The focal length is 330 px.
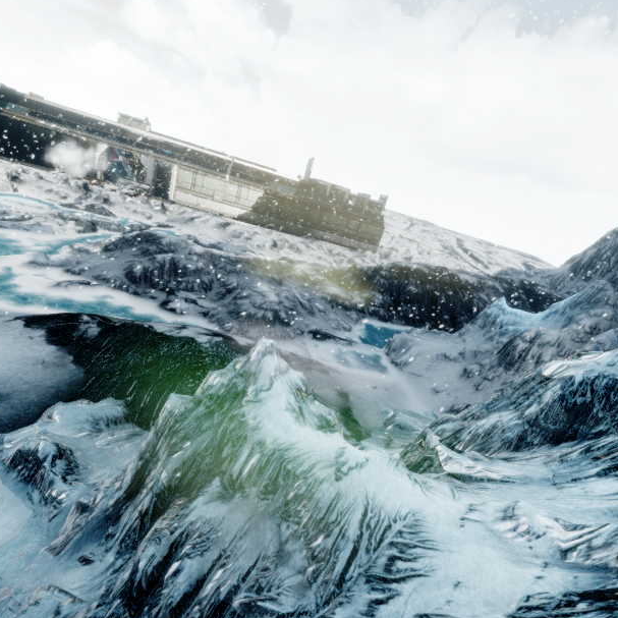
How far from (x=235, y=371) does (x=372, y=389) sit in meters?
7.40

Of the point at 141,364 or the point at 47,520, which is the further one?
the point at 141,364

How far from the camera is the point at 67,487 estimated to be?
11.1 ft

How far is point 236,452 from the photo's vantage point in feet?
6.92

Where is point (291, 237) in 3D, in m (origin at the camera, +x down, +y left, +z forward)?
(-6.09, 1.47, 27.86)

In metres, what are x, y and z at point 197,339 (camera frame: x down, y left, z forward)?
(0.66, 2.41, 7.03)

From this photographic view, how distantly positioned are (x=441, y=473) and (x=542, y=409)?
1280mm

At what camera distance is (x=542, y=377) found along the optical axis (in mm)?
3312

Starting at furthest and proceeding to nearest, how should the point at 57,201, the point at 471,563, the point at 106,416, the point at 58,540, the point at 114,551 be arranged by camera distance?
the point at 57,201, the point at 106,416, the point at 58,540, the point at 114,551, the point at 471,563

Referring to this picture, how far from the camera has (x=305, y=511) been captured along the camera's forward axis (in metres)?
1.72

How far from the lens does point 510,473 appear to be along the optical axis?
2.34 meters

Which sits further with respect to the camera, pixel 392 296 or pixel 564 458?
pixel 392 296

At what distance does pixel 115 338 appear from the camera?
699cm

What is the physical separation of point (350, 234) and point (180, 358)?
2509 centimetres

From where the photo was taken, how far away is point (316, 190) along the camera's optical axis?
29703mm

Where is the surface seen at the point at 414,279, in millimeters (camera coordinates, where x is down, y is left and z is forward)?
(-1689, -6042, 18544)

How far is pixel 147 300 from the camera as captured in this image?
35.6ft

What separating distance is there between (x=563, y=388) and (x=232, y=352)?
5.85 meters

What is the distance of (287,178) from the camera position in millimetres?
29810

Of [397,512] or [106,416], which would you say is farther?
[106,416]

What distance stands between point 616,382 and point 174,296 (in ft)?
36.5

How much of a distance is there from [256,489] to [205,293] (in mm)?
10759

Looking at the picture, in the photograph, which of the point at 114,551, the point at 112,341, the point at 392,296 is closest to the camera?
the point at 114,551
